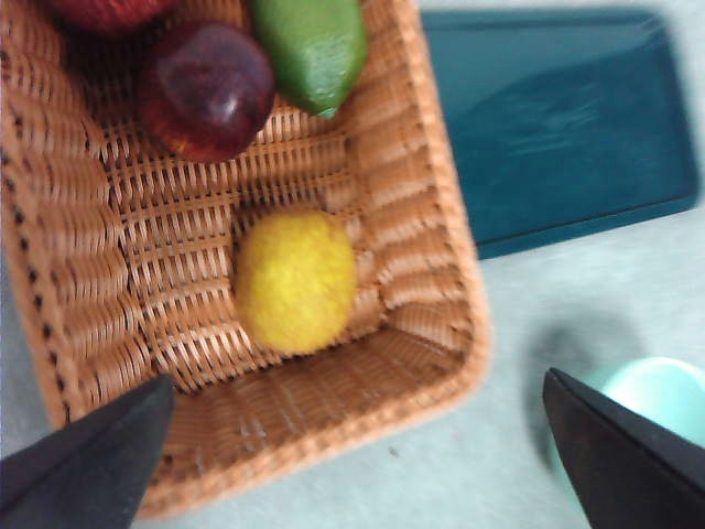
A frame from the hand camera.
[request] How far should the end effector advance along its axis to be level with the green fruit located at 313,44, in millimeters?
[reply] 153 millimeters.
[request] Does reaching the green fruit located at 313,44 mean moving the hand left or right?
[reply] Left.
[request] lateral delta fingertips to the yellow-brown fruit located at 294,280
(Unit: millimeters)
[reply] Left 32 millimeters.
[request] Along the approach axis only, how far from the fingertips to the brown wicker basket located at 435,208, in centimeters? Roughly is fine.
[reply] 14 centimeters.
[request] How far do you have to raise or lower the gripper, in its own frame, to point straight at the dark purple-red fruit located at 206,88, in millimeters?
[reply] Up 66 millimeters.
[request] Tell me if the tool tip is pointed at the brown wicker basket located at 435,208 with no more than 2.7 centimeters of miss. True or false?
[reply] False.
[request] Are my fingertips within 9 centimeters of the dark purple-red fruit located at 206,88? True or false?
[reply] False.
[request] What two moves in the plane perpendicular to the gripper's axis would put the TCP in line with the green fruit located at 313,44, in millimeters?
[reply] Left 23 millimeters / up 85 millimeters.
